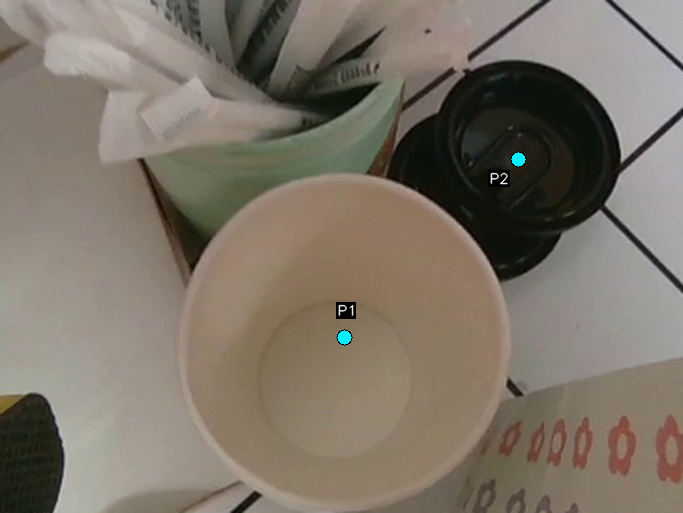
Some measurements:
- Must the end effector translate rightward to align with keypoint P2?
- yes
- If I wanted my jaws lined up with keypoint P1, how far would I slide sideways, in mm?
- 22 mm to the left, approximately.
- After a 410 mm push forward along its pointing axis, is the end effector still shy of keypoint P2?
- no
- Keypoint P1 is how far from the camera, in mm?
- I'd estimate 298 mm.
